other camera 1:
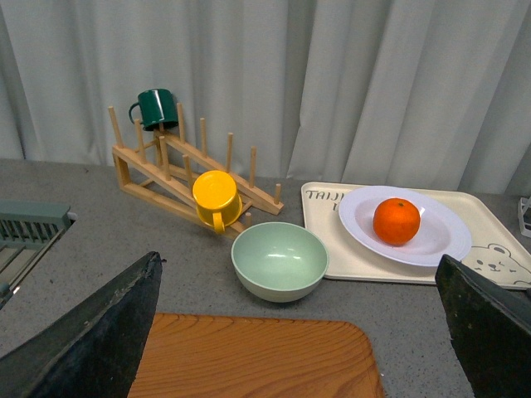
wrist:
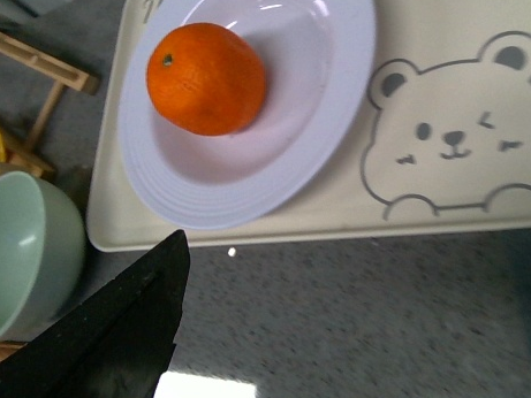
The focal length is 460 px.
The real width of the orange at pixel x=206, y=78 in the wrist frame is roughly 7.8 centimeters.
